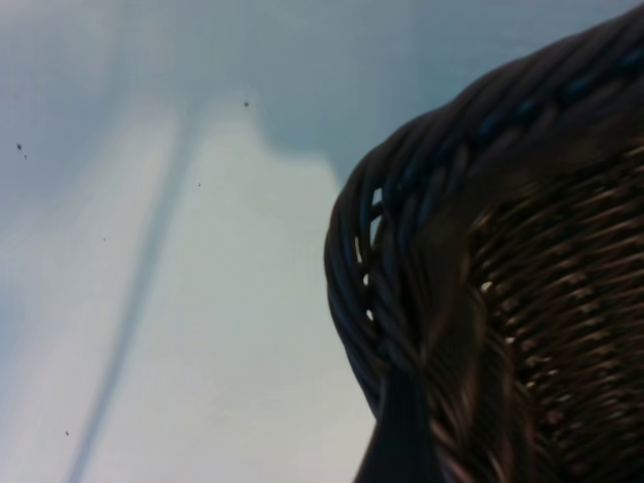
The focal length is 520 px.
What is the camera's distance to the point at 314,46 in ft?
0.515

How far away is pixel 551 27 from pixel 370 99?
0.176 feet

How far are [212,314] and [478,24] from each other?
0.124 m

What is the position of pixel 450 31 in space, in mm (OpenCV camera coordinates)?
(35, -56, 150)

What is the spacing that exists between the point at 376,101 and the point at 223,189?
5.6 cm

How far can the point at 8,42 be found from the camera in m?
0.169

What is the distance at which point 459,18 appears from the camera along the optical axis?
0.489 ft

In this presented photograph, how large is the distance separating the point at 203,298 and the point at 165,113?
2.47 inches

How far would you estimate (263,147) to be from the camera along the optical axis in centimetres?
16.4

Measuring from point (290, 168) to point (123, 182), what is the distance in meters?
0.057

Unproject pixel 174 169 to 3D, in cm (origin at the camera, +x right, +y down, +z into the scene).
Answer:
(-5.0, -1.9, 17.0)

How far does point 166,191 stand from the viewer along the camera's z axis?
172mm

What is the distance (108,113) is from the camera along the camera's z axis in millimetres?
169

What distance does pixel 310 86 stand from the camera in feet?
0.523

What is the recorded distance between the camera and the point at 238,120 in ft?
0.536

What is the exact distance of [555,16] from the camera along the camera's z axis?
146 millimetres

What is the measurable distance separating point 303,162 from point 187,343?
0.252 ft

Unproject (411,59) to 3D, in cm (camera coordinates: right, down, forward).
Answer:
(2.4, -5.0, 15.4)
